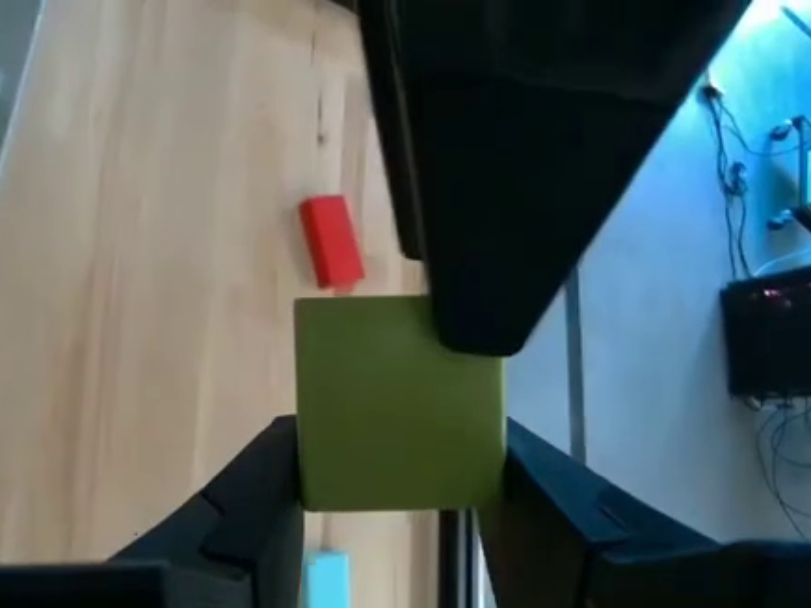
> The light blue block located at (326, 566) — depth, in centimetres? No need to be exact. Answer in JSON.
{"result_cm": 37}
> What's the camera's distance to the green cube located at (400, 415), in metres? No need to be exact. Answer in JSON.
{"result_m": 0.09}
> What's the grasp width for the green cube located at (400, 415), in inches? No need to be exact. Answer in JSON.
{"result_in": 1}
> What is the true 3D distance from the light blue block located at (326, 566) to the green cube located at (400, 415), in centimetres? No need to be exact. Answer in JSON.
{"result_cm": 31}
